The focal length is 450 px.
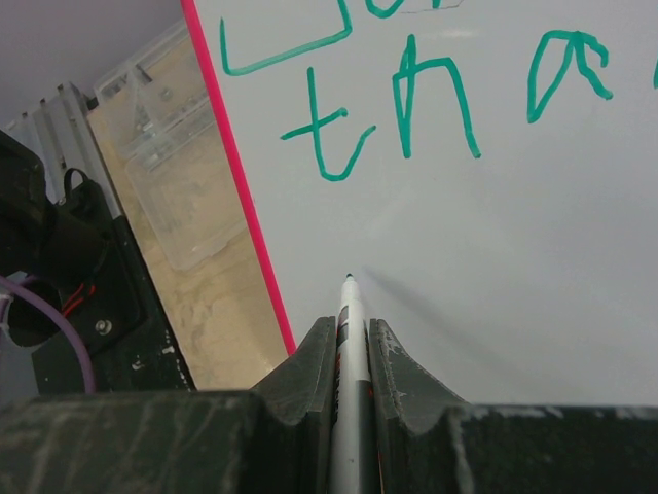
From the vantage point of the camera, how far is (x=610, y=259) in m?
0.182

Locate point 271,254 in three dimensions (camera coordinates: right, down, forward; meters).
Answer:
(-0.028, 0.004, 0.223)

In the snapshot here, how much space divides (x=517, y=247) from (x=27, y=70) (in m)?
0.645

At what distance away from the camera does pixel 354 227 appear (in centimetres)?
20.6

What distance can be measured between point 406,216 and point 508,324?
0.071 metres

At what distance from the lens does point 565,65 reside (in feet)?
0.520

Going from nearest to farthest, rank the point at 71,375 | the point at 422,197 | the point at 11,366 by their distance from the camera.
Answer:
the point at 422,197 → the point at 71,375 → the point at 11,366

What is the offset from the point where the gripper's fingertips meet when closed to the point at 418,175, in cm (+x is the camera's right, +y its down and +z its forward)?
(3.0, -5.9, 4.1)

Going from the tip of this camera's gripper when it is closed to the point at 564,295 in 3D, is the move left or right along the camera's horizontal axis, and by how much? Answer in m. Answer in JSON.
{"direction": "right", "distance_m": 0.097}

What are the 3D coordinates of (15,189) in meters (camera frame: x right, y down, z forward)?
(-0.235, -0.043, 0.351)

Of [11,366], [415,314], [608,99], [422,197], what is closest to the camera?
[608,99]

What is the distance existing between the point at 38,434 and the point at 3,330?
0.525 meters

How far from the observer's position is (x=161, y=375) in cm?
36.9

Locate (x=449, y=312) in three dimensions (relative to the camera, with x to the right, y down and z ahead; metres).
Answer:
(0.058, 0.031, 0.210)

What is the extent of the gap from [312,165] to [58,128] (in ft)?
1.723

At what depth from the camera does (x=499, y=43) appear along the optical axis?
0.531 ft

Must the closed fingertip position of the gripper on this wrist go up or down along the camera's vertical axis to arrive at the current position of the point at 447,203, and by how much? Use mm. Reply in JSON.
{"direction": "up", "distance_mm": 47}

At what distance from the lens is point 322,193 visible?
0.204 meters

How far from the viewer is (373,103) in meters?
0.183

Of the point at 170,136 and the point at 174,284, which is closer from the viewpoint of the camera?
the point at 174,284

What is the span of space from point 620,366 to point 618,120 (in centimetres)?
11.5

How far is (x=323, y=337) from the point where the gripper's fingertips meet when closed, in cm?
3.1

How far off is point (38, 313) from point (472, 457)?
20.30 inches

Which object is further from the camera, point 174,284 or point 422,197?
point 174,284

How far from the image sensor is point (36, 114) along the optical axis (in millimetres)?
616

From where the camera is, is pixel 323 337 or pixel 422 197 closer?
pixel 323 337

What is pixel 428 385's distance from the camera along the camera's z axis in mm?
86
